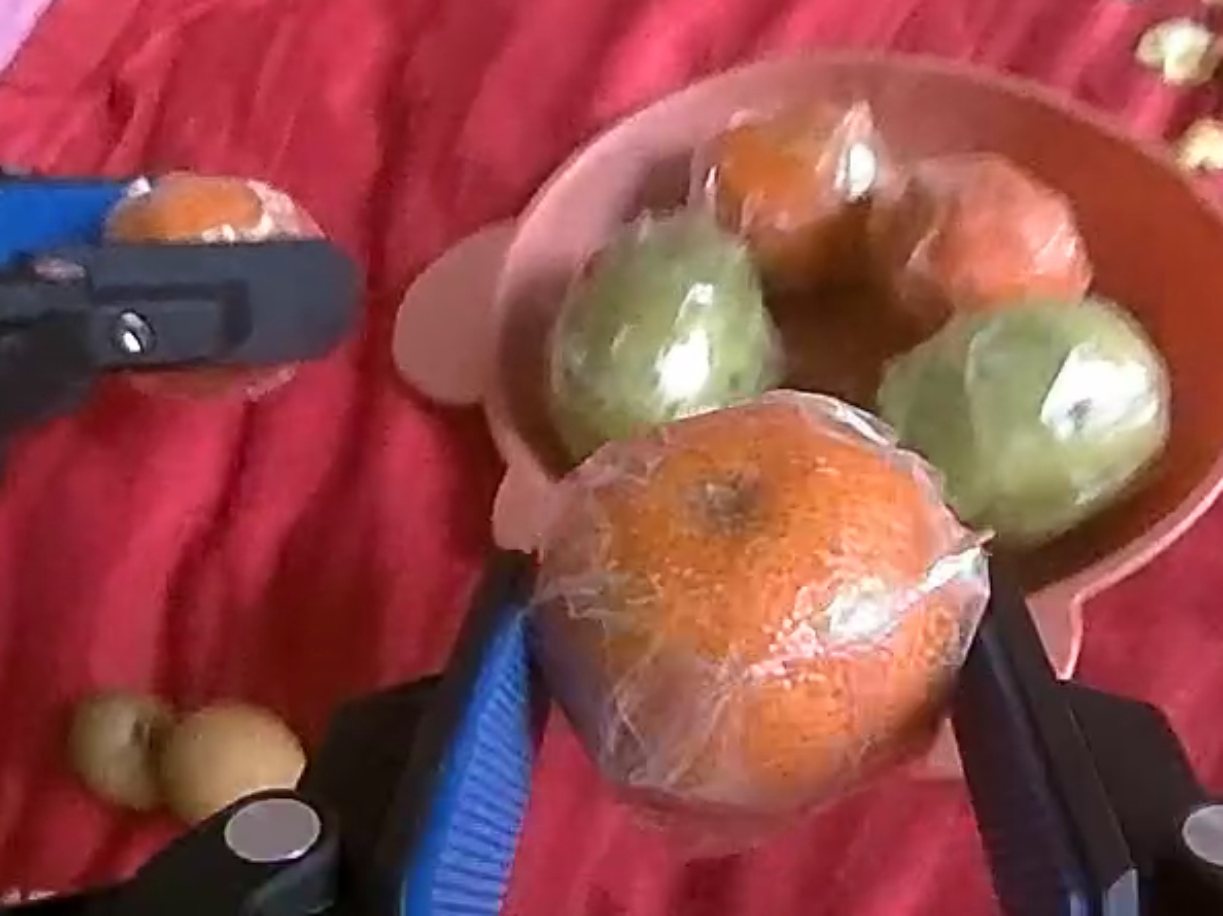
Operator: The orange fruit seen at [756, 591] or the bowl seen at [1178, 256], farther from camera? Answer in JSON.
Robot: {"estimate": "bowl"}
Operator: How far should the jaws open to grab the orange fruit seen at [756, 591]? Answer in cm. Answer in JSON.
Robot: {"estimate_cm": 3.6}
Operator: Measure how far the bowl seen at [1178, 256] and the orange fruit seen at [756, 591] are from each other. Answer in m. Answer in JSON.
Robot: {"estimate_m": 0.156}
